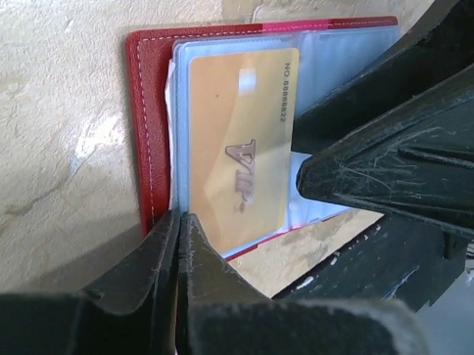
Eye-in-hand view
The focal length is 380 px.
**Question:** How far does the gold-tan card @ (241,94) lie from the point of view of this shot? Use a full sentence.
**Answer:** Relative to the camera, the gold-tan card @ (241,94) sits at a depth of 14.8cm.

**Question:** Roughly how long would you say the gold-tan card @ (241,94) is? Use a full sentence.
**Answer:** The actual length of the gold-tan card @ (241,94) is close to 8.3cm.

